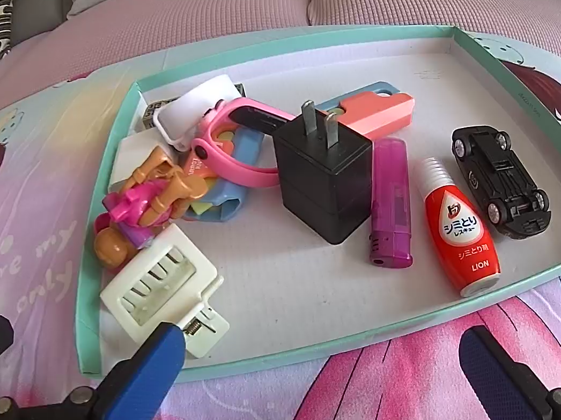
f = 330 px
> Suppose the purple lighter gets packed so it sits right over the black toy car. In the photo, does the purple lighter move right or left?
right
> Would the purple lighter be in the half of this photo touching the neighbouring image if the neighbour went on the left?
no
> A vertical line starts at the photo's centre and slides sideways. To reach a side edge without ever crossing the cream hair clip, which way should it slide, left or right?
right
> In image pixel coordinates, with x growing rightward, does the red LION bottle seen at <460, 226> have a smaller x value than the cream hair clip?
no
